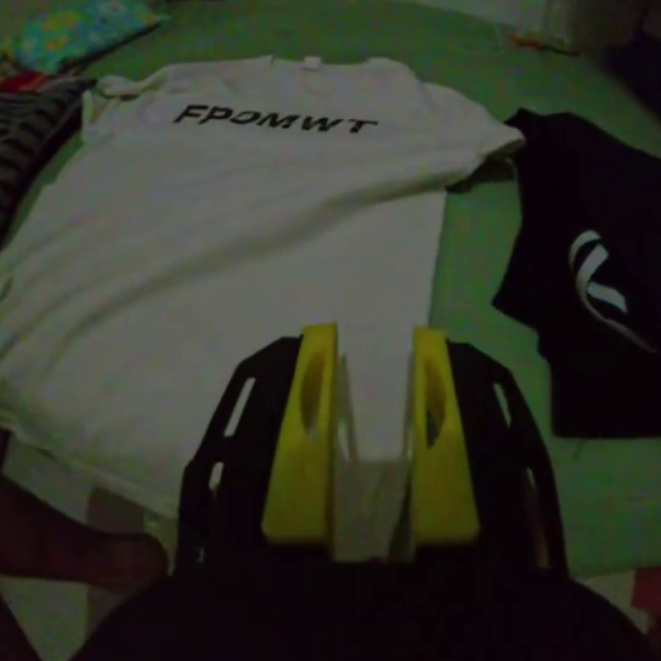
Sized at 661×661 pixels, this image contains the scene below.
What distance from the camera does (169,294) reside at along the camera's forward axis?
0.310 meters

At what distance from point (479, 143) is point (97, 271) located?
1.455 feet

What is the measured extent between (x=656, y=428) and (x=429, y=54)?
0.858m

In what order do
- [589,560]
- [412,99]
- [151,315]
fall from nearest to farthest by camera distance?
1. [589,560]
2. [151,315]
3. [412,99]

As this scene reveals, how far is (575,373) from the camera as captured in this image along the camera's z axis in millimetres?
243

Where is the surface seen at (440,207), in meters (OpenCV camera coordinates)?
(0.113, -0.131, 0.334)

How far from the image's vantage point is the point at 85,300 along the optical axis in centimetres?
31.5

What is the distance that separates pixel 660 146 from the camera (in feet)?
1.667

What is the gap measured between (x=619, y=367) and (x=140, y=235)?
502 millimetres

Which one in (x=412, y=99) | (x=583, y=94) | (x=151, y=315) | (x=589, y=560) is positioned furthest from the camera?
(x=583, y=94)

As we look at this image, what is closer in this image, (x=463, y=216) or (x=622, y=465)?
(x=622, y=465)

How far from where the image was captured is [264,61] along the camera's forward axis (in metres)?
0.571

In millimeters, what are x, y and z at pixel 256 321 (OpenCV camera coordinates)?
(-63, -8, 289)

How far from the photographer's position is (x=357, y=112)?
44.5cm

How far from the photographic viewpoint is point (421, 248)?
31.1 cm

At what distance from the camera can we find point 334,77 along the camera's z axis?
20.39 inches

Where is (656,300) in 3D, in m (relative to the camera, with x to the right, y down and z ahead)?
(0.268, -0.028, 0.200)

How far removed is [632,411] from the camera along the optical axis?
221mm

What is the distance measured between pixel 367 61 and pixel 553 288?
572 mm

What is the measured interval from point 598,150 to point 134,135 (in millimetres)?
651

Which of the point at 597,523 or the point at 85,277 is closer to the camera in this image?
the point at 597,523

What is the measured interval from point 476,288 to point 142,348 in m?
0.311
